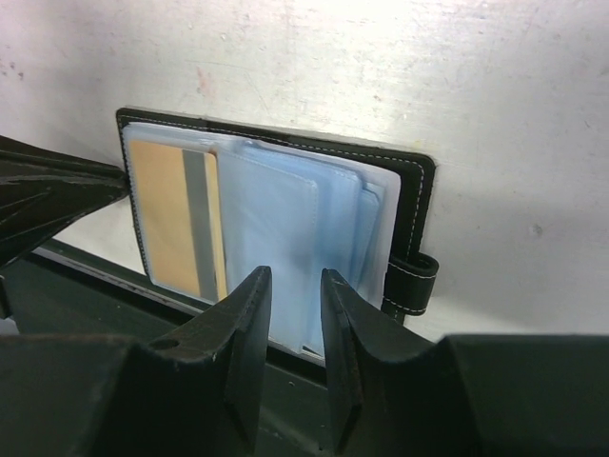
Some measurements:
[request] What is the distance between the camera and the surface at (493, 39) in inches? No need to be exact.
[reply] 5 inches or so.
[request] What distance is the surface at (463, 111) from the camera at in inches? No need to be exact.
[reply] Depth: 5 inches.
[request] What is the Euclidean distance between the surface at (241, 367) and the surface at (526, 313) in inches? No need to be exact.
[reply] Straight line: 5 inches.
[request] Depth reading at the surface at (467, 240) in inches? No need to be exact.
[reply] The surface at (467, 240) sits about 6 inches away.
